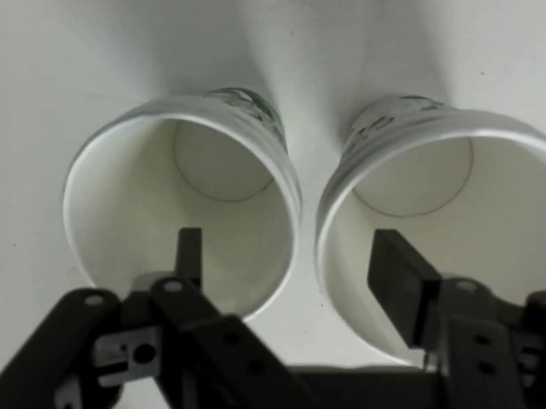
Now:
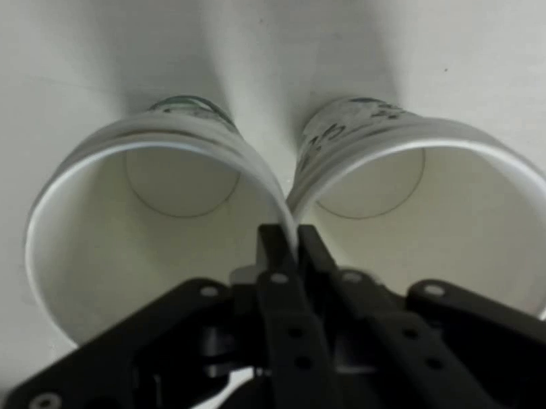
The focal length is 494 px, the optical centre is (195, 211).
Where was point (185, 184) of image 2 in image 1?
[231, 186]
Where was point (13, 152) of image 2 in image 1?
[69, 159]
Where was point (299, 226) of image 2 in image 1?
moved
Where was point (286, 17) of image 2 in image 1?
[328, 17]
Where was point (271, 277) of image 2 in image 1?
on the gripper
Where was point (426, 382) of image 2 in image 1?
on the gripper
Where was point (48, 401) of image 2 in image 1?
on the gripper
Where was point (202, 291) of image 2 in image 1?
on the gripper
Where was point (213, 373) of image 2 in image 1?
on the gripper
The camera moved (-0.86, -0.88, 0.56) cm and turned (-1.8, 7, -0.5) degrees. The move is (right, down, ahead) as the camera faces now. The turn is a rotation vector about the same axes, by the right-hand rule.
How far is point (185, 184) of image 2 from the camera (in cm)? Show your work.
In image 1: (231, 186)
Lens distortion: small
With the camera's turn undone = (231, 186) rotated by (1.8, -7, 0.5) degrees = (171, 170)
Disparity in x = 171 − 185 = -14 px
Pixels from centre = 171 − 195 = -24 px
Depth = (focal length × move right − pixels from centre × move ahead) ÷ disparity = (494 × (-0.86) − (-24) × 0.56) ÷ (-14) = (-424.84 − (-13.44)) ÷ (-14) = -411.4 ÷ (-14) = 29.4 cm
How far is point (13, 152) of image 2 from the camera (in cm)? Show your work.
In image 1: (69, 159)
Lens distortion: small
With the camera's turn undone = (69, 159) rotated by (1.8, -7, 0.5) degrees = (2, 139)
Disparity in y = 139 − 152 = -13 px
Pixels from centre = 139 − 211 = -72 px
Depth = (focal length × move down − pixels from centre × move ahead) ÷ disparity = (494 × (-0.88) − (-72) × 0.56) ÷ (-13) = (-434.72 − (-40.32)) ÷ (-13) = -394.4 ÷ (-13) = 30.3 cm
